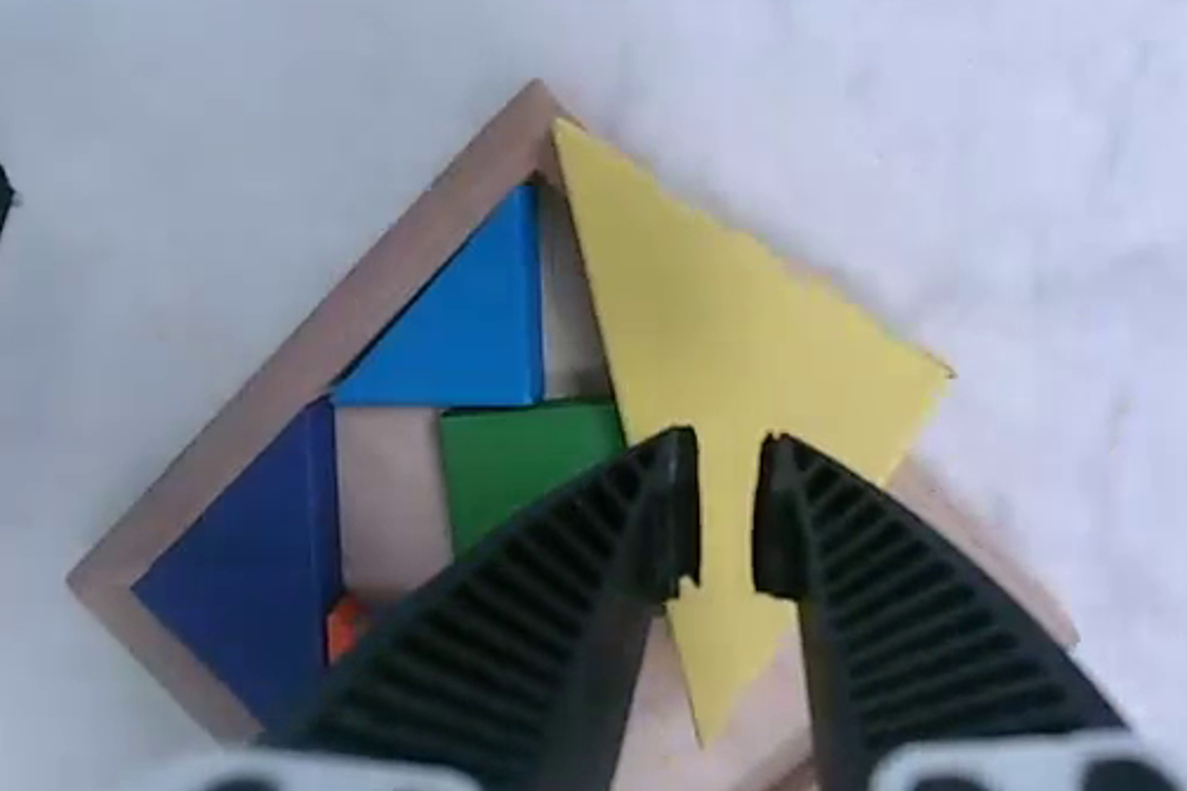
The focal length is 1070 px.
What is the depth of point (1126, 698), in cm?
17.8
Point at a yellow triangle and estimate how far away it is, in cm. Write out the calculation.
Pixel: (733, 316)
Endpoints: (625, 433), (939, 358)
Size in the image = √((939 - 625)² + (433 - 358)²) = 323 px
Physical size ≈ 5.1 cm
Distance = focal length × physical size / size in the image = 1070 × 5.1 / 323 = 16.9 cm
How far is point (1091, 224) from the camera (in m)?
0.167
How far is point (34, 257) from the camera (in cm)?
19.4
